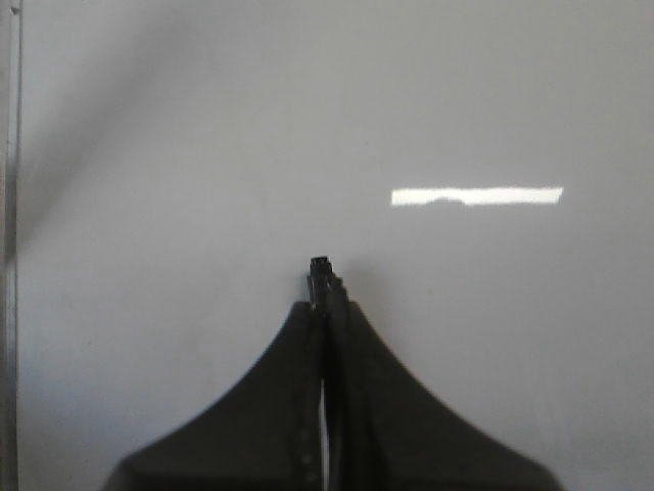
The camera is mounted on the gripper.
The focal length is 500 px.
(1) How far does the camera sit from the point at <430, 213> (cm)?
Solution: approximately 38 cm
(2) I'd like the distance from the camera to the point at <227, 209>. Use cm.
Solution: approximately 39 cm
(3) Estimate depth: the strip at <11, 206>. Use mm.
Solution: approximately 401 mm
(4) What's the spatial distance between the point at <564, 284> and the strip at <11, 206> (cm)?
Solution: approximately 43 cm
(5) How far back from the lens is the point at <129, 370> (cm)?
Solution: approximately 39 cm
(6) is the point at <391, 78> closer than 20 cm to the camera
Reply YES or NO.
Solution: NO
